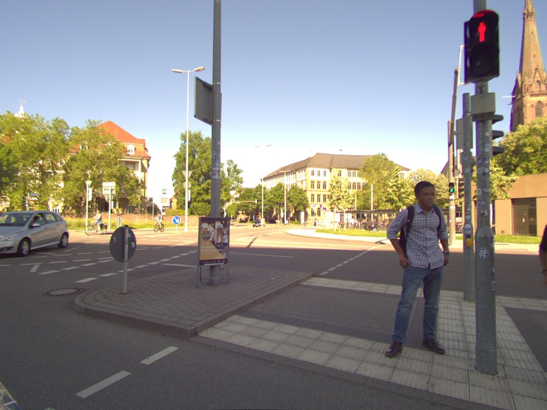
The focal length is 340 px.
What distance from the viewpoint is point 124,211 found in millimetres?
74662

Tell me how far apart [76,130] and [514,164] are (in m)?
87.6

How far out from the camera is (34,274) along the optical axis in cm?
818

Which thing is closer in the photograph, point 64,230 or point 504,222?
point 64,230

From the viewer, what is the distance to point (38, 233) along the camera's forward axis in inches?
484

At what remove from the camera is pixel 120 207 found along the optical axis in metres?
74.1

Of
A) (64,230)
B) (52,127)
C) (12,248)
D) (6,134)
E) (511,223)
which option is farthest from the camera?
(52,127)

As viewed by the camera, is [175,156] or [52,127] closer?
[52,127]

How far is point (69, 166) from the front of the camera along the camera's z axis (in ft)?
198

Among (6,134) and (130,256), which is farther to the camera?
(6,134)

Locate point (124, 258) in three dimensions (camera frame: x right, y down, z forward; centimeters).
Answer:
(-504, 176, 1128)

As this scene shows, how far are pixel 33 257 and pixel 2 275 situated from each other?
13.5 ft

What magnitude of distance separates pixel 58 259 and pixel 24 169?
5427cm

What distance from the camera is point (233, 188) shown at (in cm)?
7814

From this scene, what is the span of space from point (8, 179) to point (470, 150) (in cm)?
4943

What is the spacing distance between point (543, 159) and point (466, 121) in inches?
2911

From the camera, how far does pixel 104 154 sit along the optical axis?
59058 millimetres

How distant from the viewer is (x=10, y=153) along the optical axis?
43575 mm

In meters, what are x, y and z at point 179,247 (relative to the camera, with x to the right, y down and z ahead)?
(-4.11, 1.81, 14.63)

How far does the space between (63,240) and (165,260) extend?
633cm

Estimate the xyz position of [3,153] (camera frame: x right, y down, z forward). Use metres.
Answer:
(-33.42, -6.19, 40.18)

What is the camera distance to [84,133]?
60120 millimetres

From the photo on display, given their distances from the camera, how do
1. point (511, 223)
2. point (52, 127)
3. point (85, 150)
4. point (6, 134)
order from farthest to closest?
1. point (85, 150)
2. point (52, 127)
3. point (6, 134)
4. point (511, 223)
